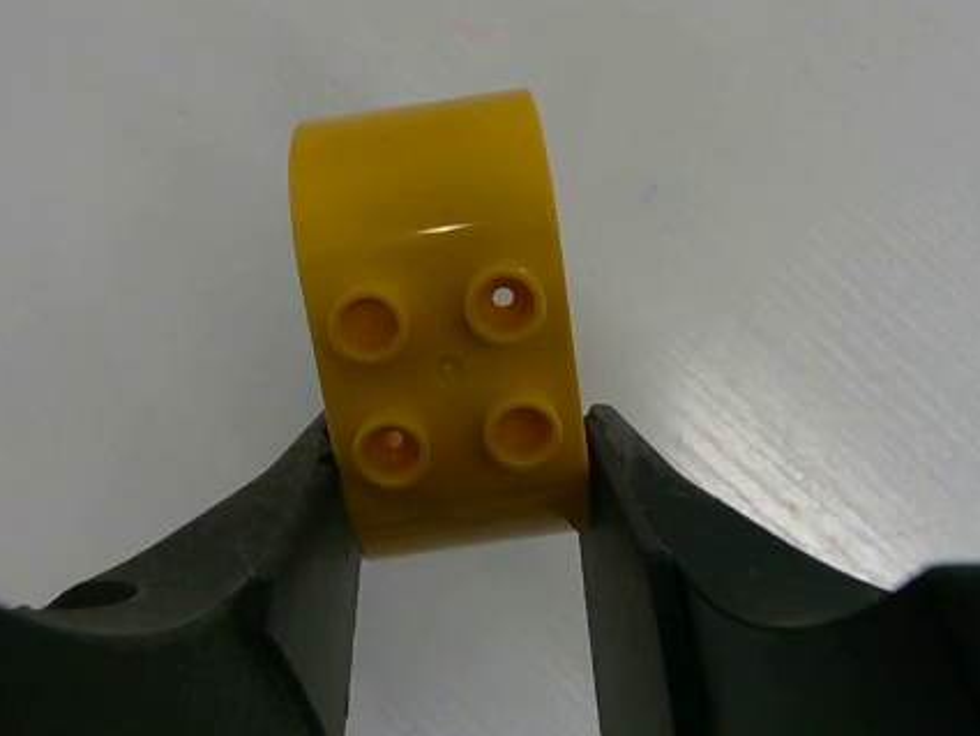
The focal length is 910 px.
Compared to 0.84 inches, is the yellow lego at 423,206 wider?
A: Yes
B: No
A
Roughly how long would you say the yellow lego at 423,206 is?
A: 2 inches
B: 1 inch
A
